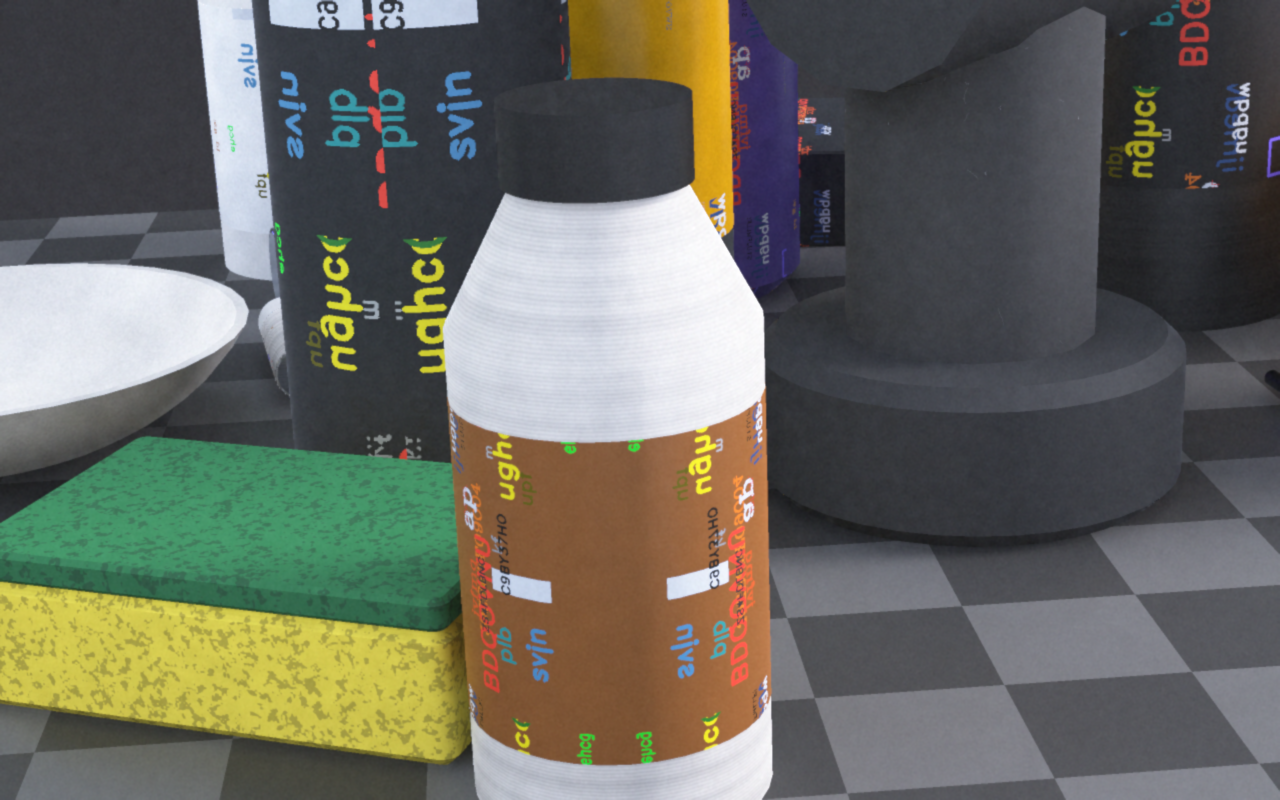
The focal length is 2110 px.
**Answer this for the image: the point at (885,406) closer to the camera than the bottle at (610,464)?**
No

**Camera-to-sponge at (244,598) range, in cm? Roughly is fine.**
36

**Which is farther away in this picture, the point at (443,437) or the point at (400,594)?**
point at (443,437)

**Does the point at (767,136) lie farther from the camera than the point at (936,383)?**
Yes

